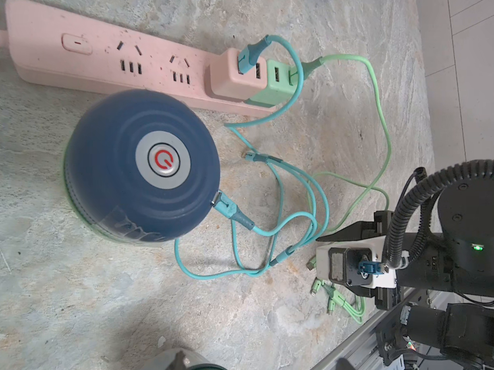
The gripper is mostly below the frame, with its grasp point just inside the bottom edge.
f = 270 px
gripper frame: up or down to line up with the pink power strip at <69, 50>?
Go up.
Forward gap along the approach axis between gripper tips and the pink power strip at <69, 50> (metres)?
The pink power strip at <69, 50>: 0.157 m.
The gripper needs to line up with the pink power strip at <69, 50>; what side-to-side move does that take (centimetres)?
Approximately 13.5 cm left.
